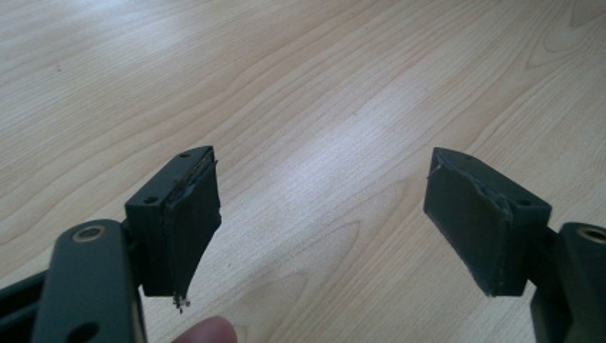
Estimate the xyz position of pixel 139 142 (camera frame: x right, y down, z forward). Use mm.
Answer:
(-99, -18, 186)

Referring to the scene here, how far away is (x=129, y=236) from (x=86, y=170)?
0.13 metres

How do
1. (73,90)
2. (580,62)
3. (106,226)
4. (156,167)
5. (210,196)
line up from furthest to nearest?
(580,62), (73,90), (156,167), (210,196), (106,226)

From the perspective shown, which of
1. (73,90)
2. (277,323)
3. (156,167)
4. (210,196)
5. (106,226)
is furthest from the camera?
(73,90)

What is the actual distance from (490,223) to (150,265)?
0.09 metres

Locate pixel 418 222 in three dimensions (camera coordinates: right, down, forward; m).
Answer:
(0.063, 0.028, 0.170)

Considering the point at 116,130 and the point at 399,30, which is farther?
the point at 399,30

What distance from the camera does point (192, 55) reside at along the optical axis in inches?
8.64

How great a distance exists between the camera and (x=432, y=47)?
232mm

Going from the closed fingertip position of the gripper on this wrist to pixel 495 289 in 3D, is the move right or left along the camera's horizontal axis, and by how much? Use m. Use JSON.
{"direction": "right", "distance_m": 0.043}

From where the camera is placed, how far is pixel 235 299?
14.9cm

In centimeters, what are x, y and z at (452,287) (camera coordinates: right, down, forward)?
(7.5, 5.8, 15.5)

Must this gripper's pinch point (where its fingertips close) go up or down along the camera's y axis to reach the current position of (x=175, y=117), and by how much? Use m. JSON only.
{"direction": "up", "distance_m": 0.029}

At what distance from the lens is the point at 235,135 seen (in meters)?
0.19

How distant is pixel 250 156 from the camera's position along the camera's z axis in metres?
0.18

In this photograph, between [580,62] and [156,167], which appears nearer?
[156,167]

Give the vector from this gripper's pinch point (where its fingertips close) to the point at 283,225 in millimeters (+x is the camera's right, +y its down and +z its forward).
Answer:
(-15, 33, 59)

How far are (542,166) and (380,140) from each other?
10.0cm

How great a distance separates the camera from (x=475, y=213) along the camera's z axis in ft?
0.27

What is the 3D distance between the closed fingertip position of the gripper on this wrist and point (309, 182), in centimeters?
7.1

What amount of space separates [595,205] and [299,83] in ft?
0.63

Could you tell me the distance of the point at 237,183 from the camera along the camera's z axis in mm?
176

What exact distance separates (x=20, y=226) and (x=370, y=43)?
245 millimetres

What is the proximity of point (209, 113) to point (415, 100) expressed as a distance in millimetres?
136

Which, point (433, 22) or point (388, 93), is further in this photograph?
point (433, 22)

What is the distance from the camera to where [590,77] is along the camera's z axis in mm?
223

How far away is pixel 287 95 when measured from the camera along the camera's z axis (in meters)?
0.21
